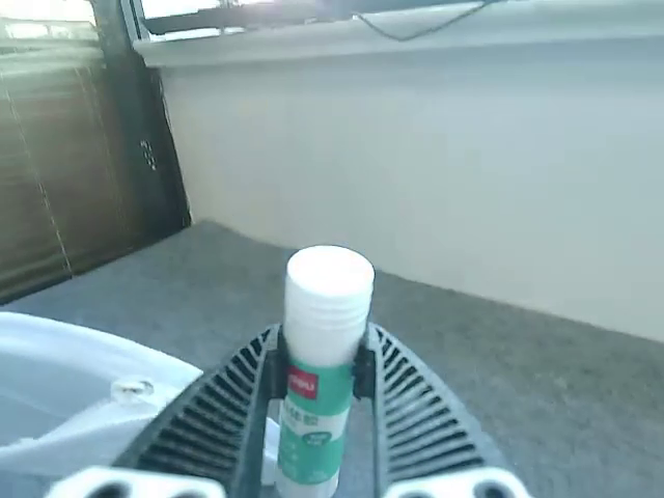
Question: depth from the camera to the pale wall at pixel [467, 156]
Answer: 44.1 centimeters

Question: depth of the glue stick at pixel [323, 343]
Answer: 11.5 centimeters

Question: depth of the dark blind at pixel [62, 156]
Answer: 63.9 centimeters

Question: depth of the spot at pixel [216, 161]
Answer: 65.9 centimeters

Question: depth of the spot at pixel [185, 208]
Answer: 75.4 centimeters

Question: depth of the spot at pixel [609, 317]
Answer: 42.6 centimeters

